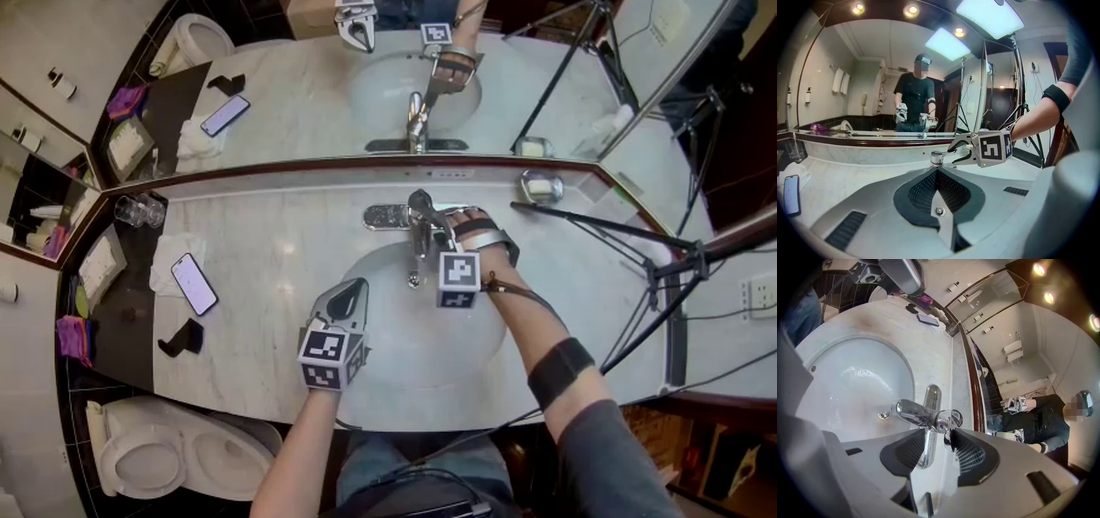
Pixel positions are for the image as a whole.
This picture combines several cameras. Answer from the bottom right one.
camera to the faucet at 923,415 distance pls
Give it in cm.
13.9
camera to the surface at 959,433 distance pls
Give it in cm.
9.0
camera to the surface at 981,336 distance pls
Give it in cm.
98.1
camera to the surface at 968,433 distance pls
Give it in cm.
8.1
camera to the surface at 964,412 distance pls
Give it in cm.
24.3
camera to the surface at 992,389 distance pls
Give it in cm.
147.9
